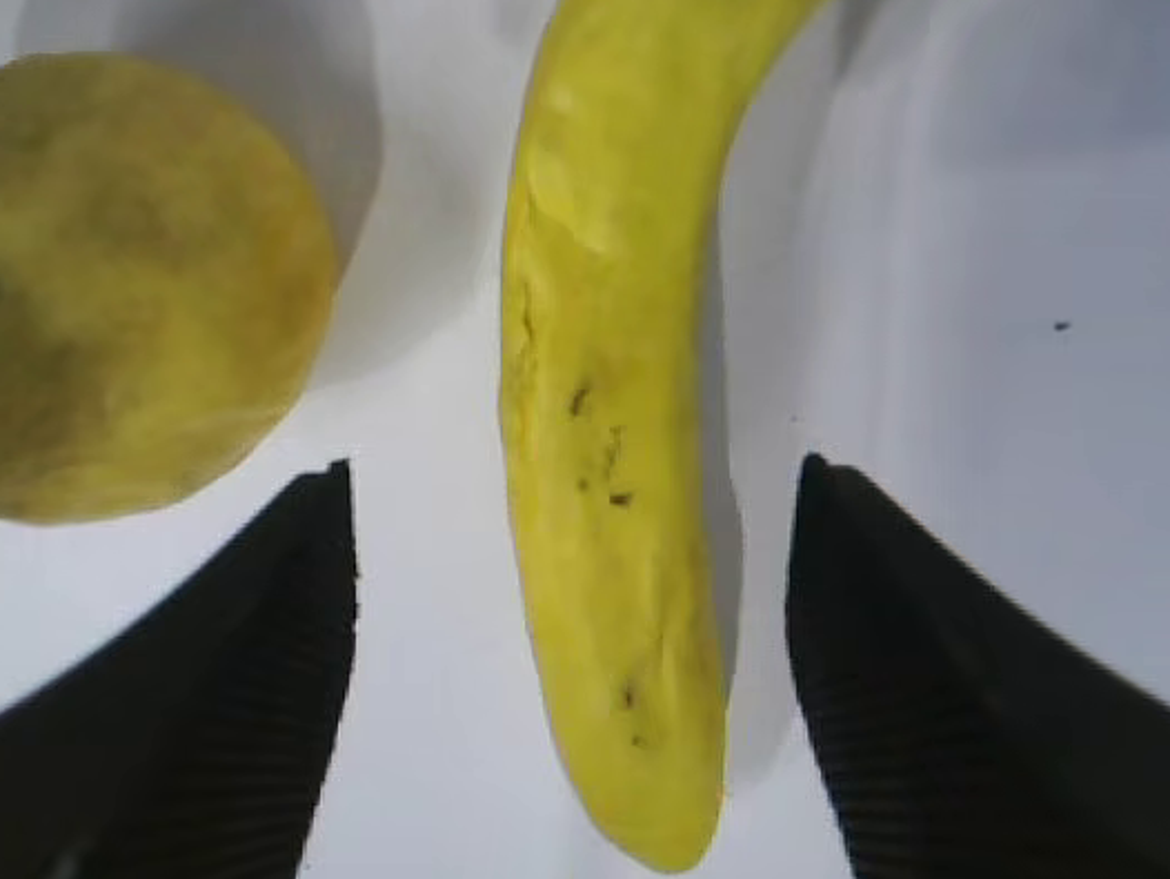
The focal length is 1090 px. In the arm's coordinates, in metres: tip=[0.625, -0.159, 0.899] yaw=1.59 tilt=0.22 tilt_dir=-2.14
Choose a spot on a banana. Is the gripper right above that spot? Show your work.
Banana: at (610, 421)
Spot straight below the gripper: (612, 407)
Offset right in the image ≈ 0.000 m
Offset up in the image ≈ -0.002 m
Image right, in the arm's axes = (cos(yaw), sin(yaw)) = (cos(1.59), sin(1.59)) = (-0.019, 1.000)
Image up, in the arm's axes = (-sin(yaw), cos(yaw)) = (-1.000, -0.019)
Move = offset right × image right + offset up × image up = 0.000 × (-0.019, 1.000) + (-0.002) × (-1.000, -0.019) = (0.002, 0.000) m
Target = tip + move = (0.625, -0.159) + (0.002, 0.000) = (0.627, -0.159) m
Distance to move = √(0.002² + 0.000²) = 0.002 m
Lined up (within 0.02 m)? 0.002 < 0.02, so yes
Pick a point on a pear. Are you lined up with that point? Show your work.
Pear: at (83, 330)
Spot straight below the gripper: (612, 407)
Offset right in the image ≈ -0.066 m
Offset up in the image ≈ 0.015 m
Image right, in the arm's axes = (cos(yaw), sin(yaw)) = (cos(1.59), sin(1.59)) = (-0.019, 1.000)
Image up, in the arm's axes = (-sin(yaw), cos(yaw)) = (-1.000, -0.019)
Move = offset right × image right + offset up × image up = -0.066 × (-0.019, 1.000) + 0.015 × (-1.000, -0.019) = (-0.014, -0.066) m
Target = tip + move = (0.625, -0.159) + (-0.014, -0.066) = (0.611, -0.225) m
Distance to move = √((-0.014)² + (-0.066)²) = 0.067 m
Lined up (within 0.02 m)? 0.067 ≥ 0.02, so no
